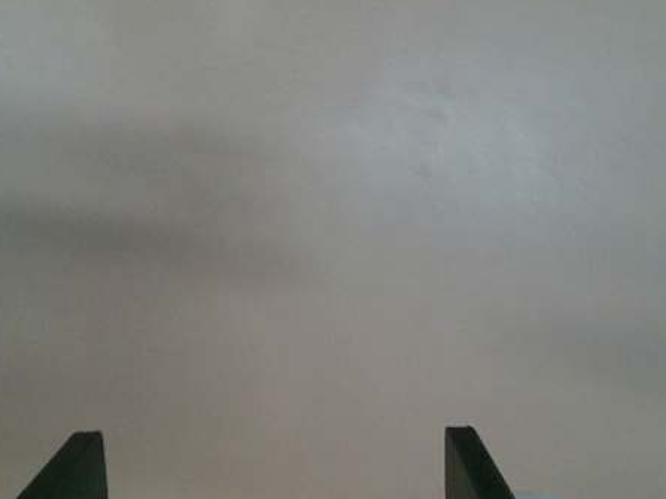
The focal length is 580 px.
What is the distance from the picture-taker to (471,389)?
0.520 meters

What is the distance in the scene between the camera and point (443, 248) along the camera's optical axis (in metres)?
0.493

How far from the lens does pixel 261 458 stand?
1.707ft

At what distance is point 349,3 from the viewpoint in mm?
449

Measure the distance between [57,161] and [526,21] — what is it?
0.396 m

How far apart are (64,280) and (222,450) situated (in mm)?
202

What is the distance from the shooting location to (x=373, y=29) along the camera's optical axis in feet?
1.489

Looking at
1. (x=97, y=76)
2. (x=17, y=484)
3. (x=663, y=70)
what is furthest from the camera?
(x=17, y=484)

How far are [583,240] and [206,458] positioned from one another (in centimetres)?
38.1

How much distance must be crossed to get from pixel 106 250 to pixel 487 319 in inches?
13.00

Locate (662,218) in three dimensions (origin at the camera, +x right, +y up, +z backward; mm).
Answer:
(283, 27, -501)

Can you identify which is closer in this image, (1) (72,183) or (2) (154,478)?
(1) (72,183)

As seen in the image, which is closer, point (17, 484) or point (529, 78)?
point (529, 78)

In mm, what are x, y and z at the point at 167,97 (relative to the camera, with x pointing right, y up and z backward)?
(-132, 122, -453)

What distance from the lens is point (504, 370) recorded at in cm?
51.9

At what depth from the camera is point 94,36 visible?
1.443ft

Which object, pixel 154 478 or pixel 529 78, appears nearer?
pixel 529 78

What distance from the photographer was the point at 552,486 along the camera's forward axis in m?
0.545

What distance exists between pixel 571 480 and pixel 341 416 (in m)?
0.225

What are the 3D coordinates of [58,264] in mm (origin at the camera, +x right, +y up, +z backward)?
(-228, -12, -473)

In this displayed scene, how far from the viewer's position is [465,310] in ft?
1.658

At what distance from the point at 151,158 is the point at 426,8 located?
0.828 ft

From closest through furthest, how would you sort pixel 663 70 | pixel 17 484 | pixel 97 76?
pixel 97 76, pixel 663 70, pixel 17 484
